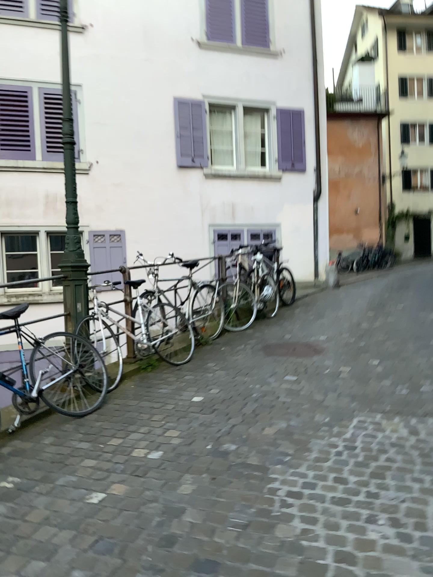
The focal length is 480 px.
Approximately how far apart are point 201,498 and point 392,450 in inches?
46.6

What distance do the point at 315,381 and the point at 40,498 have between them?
7.97 ft

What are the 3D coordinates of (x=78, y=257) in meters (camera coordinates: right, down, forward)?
(-1.15, -0.21, 4.06)

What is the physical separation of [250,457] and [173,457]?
1.45 ft

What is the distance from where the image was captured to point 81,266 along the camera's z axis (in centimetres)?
405

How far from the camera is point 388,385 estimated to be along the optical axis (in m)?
3.93

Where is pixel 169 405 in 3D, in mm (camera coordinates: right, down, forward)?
(-349, 930, 3627)

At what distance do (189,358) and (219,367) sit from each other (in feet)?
1.52

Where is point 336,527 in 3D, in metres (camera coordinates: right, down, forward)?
(0.53, 1.07, 2.10)

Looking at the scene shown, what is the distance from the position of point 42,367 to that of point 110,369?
3.77 feet

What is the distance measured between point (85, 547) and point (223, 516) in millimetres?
611

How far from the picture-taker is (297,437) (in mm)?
3016

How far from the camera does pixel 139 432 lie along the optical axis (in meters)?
3.15

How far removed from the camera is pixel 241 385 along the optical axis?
159 inches

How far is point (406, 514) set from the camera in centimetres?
218

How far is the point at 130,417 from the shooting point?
3.42 m

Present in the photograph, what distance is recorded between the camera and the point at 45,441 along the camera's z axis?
120 inches

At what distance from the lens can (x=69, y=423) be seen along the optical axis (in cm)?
335
